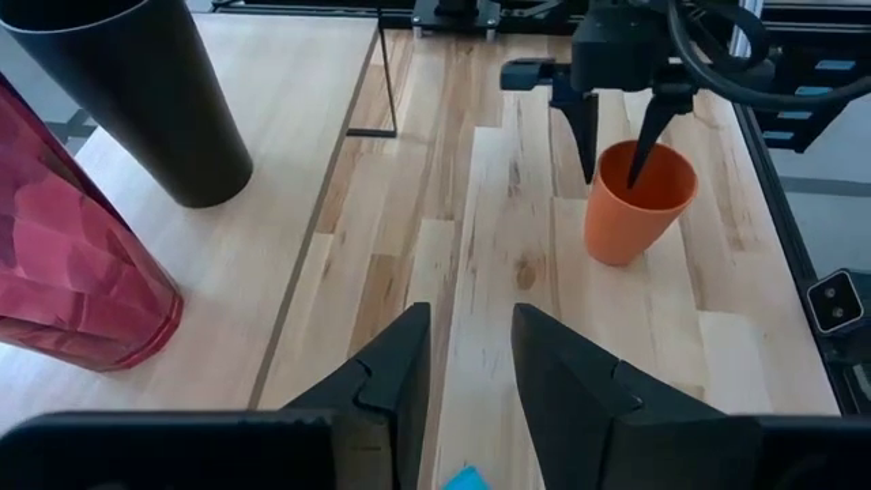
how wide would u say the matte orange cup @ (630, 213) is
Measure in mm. Around 75 mm.
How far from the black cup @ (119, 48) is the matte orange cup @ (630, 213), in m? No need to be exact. Around 0.34 m.
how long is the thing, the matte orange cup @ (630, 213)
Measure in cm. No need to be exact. Around 11 cm.
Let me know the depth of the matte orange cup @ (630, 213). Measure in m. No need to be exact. Around 0.35 m.
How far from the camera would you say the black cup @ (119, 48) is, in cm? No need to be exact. Around 20 cm.
